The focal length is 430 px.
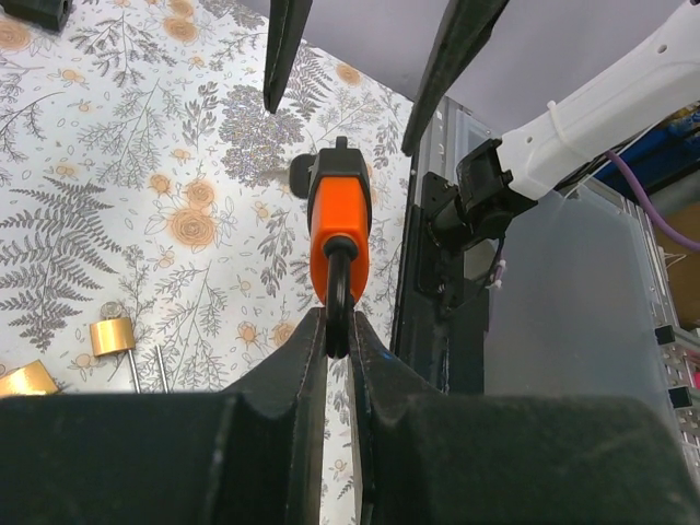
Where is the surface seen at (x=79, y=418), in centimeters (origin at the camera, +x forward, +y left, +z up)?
(3.3, 2.0, -1.2)

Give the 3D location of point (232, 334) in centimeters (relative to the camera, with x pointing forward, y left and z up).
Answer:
(39.3, 10.0, -6.2)

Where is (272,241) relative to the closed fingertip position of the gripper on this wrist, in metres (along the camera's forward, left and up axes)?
(0.306, 0.071, 0.045)

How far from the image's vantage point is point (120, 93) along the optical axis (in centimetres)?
44.6

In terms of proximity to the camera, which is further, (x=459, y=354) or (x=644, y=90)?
(x=459, y=354)

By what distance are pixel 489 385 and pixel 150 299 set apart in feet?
1.263

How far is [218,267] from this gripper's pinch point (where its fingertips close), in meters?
0.290

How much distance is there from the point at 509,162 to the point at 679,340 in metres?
0.533

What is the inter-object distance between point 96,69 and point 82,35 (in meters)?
0.047

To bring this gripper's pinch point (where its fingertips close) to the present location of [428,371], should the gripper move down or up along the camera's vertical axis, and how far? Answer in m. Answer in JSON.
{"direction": "down", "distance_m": 0.099}

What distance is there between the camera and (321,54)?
63.0 cm

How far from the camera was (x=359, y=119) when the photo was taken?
60.5 cm

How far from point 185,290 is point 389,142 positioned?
0.367 metres

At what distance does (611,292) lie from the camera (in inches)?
28.21

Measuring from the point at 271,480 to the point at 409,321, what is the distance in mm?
448

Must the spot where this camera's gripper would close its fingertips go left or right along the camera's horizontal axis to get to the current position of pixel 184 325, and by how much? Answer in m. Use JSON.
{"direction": "left", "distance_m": 0.137}

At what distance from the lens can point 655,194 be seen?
2265 mm

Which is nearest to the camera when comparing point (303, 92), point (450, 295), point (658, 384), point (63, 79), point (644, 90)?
point (644, 90)

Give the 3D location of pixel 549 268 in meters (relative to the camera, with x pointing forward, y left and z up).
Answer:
(0.664, -0.324, -0.003)

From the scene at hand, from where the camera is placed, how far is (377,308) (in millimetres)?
480

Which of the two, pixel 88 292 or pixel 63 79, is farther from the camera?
pixel 63 79

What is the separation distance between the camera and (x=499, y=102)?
2.376ft

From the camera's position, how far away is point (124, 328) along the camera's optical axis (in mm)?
342

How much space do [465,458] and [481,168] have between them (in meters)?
0.471

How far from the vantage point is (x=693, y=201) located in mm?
2087

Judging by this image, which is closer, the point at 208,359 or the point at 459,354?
the point at 208,359

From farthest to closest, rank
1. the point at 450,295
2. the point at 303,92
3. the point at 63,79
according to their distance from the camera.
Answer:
the point at 303,92, the point at 450,295, the point at 63,79
